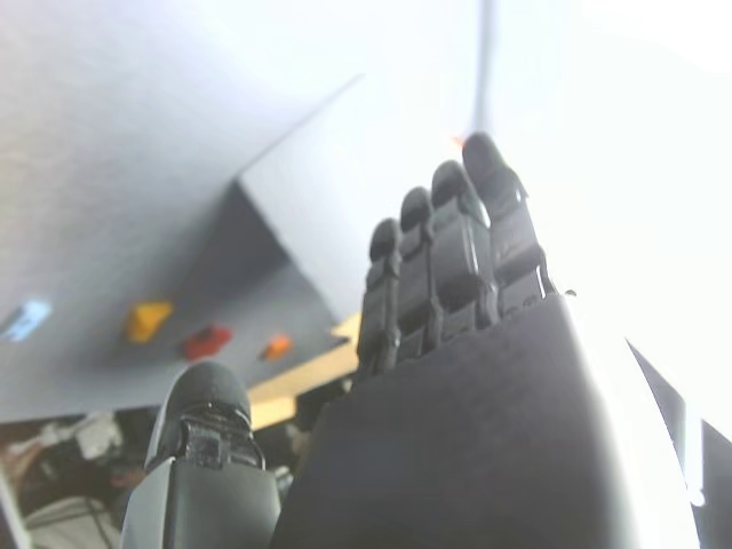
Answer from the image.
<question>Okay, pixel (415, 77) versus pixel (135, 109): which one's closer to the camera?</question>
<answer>Pixel (135, 109).</answer>
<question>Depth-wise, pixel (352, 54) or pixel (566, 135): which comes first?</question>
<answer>Pixel (352, 54).</answer>
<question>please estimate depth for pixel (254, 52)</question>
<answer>About 23.2 cm.</answer>
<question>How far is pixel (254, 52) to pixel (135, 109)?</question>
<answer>About 7.8 cm.</answer>
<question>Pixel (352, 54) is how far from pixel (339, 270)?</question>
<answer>About 16.3 cm.</answer>
